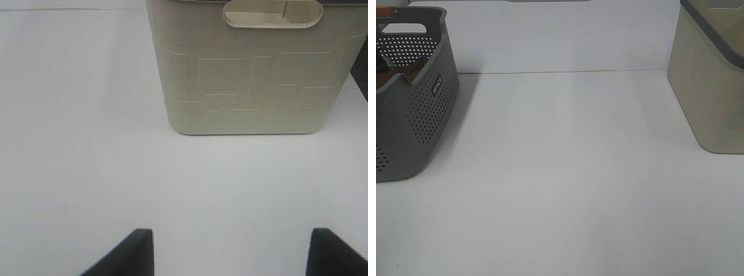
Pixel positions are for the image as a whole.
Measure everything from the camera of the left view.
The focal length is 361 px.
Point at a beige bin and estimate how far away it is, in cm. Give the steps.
Location: (263, 69)
Endpoints: (158, 67), (350, 67)
Size in the image = 350 − 158 = 192 px
True size ≈ 18.9 cm
Depth = focal length × true size / size in the image = 361 × 18.9 / 192 = 35.5 cm
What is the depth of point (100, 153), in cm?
40.5
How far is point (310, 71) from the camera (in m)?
0.35
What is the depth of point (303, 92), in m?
0.38
